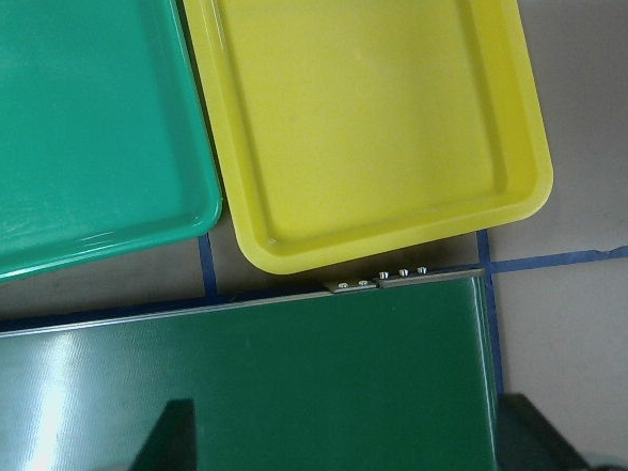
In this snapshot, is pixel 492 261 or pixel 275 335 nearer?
pixel 275 335

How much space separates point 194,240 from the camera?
16.13 inches

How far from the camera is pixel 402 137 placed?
0.424 m

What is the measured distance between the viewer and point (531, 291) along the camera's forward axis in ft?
1.441

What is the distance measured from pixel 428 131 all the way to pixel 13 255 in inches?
13.99

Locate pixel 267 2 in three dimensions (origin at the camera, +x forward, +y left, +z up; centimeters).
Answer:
(41.1, 3.9, 19.4)

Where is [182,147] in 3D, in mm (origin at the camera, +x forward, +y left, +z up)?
(403, 108, 72)

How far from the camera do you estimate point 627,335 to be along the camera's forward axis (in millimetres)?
449

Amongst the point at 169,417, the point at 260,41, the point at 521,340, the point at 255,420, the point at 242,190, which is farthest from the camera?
the point at 521,340

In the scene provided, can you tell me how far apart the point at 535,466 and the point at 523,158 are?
337 millimetres

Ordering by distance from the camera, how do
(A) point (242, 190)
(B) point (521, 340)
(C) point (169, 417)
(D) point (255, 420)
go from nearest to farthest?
(C) point (169, 417) → (D) point (255, 420) → (A) point (242, 190) → (B) point (521, 340)

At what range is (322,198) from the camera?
16.47 inches

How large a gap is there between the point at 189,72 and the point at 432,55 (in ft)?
0.670

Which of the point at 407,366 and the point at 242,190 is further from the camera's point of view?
the point at 242,190

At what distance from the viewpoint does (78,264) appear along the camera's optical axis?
1.240 ft

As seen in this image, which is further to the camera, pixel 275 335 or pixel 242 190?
pixel 242 190

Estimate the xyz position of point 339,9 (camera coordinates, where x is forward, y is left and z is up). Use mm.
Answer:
(417, -21, 191)

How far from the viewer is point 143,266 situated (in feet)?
1.332

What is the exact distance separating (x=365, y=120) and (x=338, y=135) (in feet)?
0.089

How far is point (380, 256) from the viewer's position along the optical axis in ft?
1.391

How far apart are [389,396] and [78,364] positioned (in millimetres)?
217

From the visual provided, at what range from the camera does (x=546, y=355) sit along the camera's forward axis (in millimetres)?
441

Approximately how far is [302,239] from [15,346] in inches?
8.72
